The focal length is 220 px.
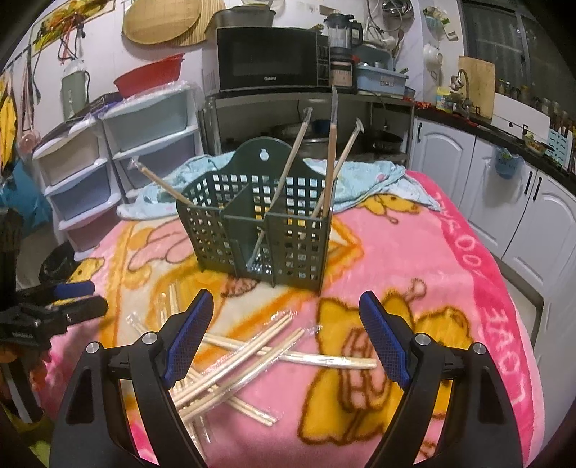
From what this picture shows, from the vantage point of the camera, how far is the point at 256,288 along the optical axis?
0.270 meters

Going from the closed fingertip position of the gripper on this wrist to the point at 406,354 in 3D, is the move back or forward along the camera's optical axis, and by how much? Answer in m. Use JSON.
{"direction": "back", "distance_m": 0.064}

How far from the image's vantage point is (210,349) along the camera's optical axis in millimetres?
204

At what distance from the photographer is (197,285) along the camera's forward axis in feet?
0.905

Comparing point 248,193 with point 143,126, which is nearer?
point 248,193

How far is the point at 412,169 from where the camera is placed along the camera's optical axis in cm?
125.7

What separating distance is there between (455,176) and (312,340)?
1313mm

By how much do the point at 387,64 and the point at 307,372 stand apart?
158.5 centimetres

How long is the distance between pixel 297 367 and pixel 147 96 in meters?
0.798

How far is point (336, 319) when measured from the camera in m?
0.228

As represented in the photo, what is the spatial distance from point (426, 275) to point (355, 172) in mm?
313

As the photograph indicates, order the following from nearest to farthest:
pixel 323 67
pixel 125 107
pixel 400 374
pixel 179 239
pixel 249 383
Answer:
pixel 400 374 → pixel 249 383 → pixel 179 239 → pixel 125 107 → pixel 323 67

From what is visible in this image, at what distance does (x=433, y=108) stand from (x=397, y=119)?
28.9 cm

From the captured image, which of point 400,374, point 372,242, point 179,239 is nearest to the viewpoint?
point 400,374

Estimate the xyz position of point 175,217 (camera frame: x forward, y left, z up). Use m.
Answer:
(0.420, 0.230, 0.039)

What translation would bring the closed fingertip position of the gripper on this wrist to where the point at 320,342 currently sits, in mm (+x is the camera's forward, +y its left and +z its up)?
(78, -35, -73)

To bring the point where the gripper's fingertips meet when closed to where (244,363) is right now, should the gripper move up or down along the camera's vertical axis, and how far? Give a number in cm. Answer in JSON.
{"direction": "down", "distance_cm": 9.0}

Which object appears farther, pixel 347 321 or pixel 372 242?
pixel 372 242

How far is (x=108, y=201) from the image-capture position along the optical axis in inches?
25.44

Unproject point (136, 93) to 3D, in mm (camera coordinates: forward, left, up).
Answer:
(513, 516, 495)

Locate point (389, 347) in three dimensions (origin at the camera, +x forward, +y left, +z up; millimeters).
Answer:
(74, -42, -45)

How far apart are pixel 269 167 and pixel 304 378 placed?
0.234 meters

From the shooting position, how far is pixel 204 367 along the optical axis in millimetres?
185

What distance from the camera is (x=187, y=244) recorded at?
13.67 inches

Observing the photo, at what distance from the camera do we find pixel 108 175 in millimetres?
623

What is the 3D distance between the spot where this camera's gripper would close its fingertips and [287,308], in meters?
0.124
